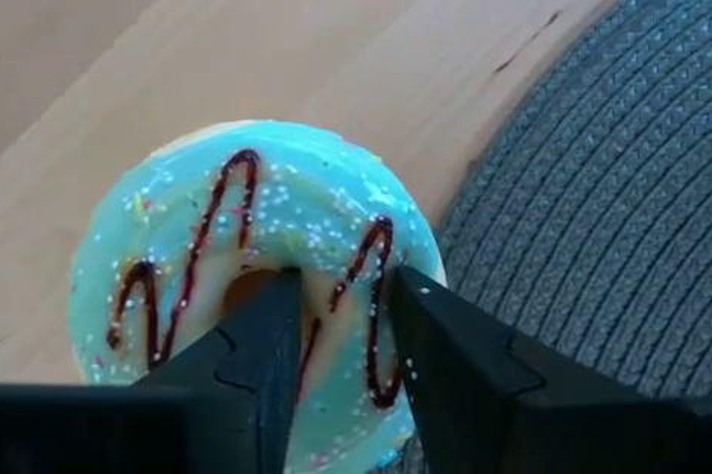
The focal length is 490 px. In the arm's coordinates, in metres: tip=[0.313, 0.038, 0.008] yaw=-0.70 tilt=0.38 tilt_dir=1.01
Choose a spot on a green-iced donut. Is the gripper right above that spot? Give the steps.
Green-iced donut: pixel (178, 216)
Going straight down, the gripper lands at: (333, 291)
Error right in the picture ≈ -0.029 m
Error up in the picture ≈ 0.016 m
Picture right, in the arm's axes = (cos(yaw), sin(yaw)) = (cos(-0.70), sin(-0.70)) = (0.765, -0.644)
Picture up, in the arm's axes = (-sin(yaw), cos(yaw)) = (0.644, 0.765)
Move = error right * picture right + error up * picture up = -0.029 * (0.765, -0.644) + 0.016 * (0.644, 0.765) = (-0.012, 0.031) m
New position = tip + move = (0.313, 0.038) + (-0.012, 0.031) = (0.301, 0.069) m
Distance to move = sqrt((-0.012)^2 + 0.031^2) = 0.033 m
Lined up (within 0.02 m)? 0.033 >= 0.02, so no
